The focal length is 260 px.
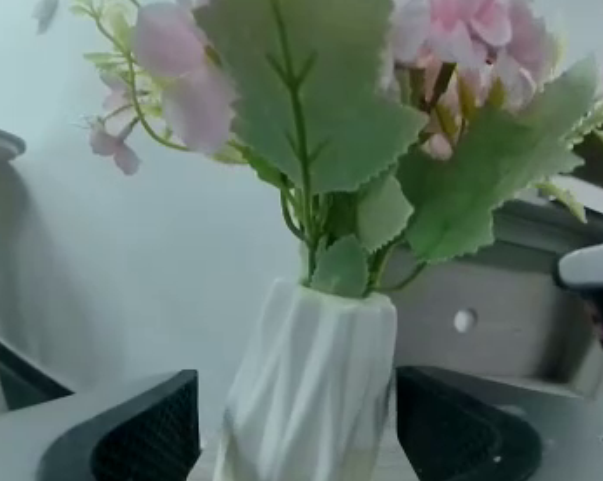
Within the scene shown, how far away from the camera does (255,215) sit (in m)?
0.504

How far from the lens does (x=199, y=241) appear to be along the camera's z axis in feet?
1.685

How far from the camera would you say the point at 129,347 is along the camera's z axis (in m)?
0.532

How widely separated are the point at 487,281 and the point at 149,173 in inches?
29.01

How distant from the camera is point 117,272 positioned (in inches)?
20.74

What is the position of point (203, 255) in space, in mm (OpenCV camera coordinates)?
(-200, 30, 514)

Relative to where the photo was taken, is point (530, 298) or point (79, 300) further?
point (79, 300)

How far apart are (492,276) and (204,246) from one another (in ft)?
1.905

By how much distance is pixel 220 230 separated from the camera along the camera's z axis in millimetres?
510

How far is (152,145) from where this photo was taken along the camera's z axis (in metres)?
0.513

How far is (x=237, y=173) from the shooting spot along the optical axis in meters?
0.504

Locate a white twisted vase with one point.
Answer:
(300, 443)

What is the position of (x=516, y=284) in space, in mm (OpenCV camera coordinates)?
(443, 90, 453)

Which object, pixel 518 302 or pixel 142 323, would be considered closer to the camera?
pixel 518 302

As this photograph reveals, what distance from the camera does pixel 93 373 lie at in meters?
0.543

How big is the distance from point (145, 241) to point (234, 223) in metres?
0.209

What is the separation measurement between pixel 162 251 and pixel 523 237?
740 millimetres
